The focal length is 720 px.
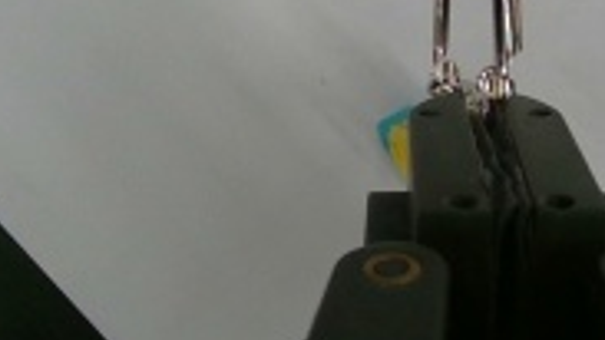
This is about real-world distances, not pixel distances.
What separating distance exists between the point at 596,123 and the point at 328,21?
107 millimetres

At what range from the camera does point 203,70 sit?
0.936 feet

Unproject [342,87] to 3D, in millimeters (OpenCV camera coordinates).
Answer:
(16, -31, 272)

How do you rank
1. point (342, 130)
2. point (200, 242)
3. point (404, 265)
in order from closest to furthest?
point (404, 265) < point (342, 130) < point (200, 242)

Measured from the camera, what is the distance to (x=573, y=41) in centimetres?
24.7

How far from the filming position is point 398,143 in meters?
0.265

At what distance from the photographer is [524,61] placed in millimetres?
252

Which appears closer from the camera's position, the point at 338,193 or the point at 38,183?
the point at 338,193

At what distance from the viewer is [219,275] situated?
300 millimetres

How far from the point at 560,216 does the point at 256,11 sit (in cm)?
21.2

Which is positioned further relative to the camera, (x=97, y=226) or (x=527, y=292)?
(x=97, y=226)

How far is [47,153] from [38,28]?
0.050 m

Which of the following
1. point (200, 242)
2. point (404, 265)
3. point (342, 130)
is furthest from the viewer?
point (200, 242)

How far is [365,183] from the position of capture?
27.7cm

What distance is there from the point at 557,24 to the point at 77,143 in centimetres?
19.3

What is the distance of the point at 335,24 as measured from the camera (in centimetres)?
26.8

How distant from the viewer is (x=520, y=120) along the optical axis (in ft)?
0.373

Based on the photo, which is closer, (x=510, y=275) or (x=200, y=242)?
(x=510, y=275)

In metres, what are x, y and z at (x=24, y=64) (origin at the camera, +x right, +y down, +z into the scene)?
(-0.109, -0.043, 0.305)

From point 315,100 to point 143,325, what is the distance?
0.118 meters

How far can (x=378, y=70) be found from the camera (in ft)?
0.877

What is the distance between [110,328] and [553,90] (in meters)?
0.202

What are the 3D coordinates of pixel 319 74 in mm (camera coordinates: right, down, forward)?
(7, -37, 274)
